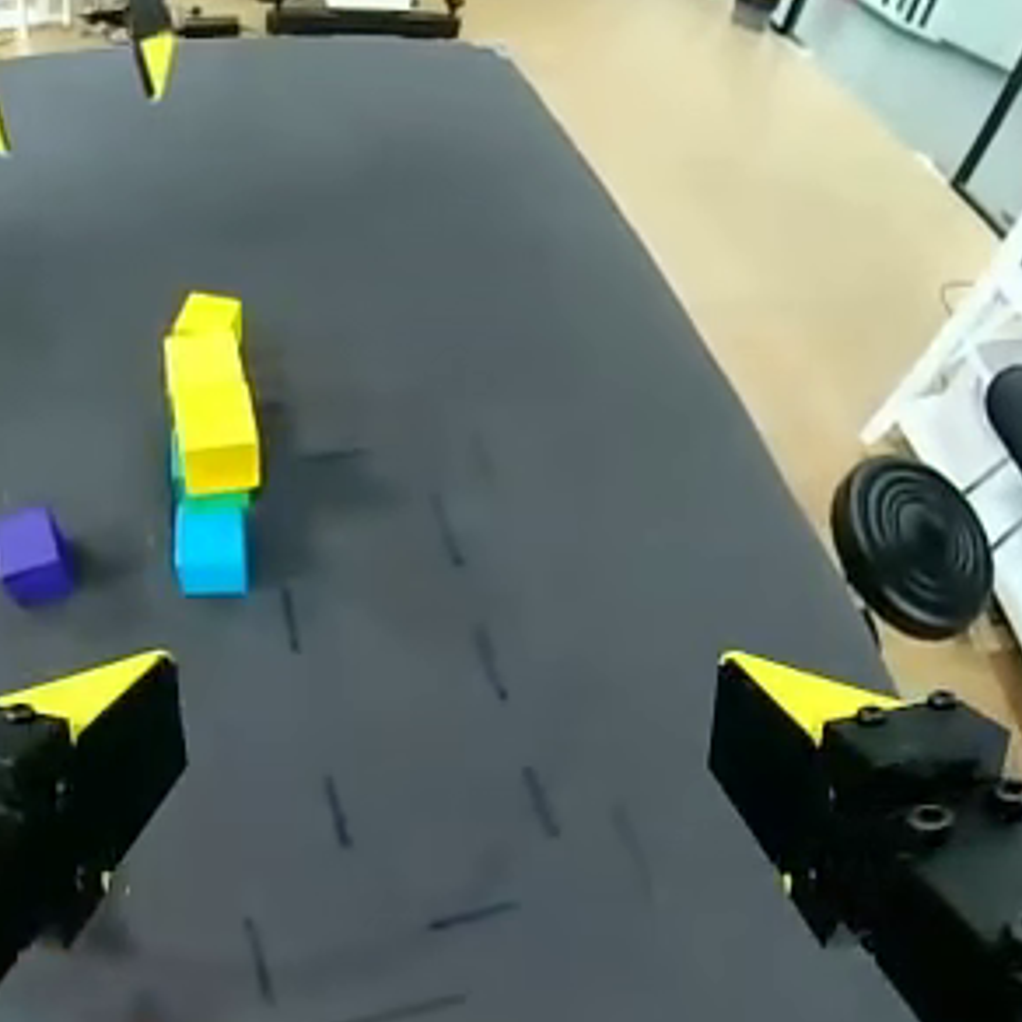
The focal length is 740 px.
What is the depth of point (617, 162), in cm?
217.7
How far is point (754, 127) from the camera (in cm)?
262.9
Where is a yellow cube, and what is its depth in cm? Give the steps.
Pixel: (215, 414)
Edge pixels: (209, 382), (223, 493)
Size in pixels = sqrt((223 - 209)^2 + (493 - 382)^2) = 112 px
True size: about 4.3 cm
Distance from the camera = focal length * true size / size in pixels = 740 * 4.3 / 112 = 28.4 cm
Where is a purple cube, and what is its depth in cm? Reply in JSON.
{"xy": [26, 544], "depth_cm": 27.5}
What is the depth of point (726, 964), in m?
0.24
